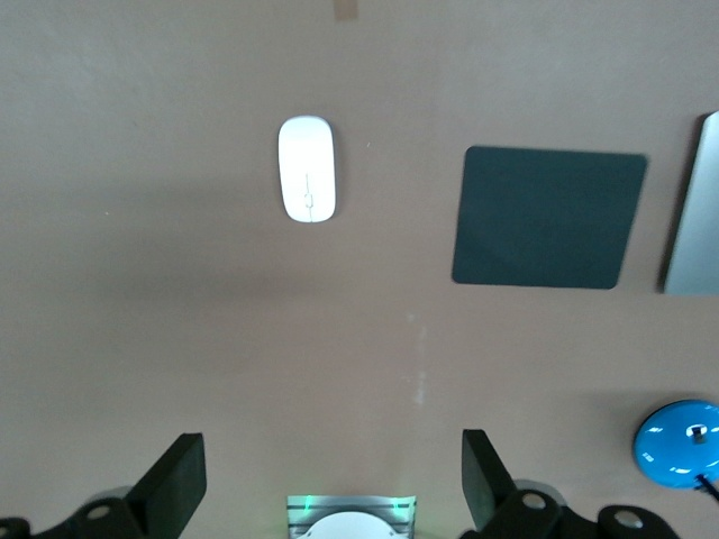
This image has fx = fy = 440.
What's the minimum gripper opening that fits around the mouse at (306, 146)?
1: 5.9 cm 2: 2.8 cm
1: 5.9 cm
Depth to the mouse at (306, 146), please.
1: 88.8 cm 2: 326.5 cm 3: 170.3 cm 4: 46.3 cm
4: 46.3 cm
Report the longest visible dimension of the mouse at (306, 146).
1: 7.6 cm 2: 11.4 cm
2: 11.4 cm
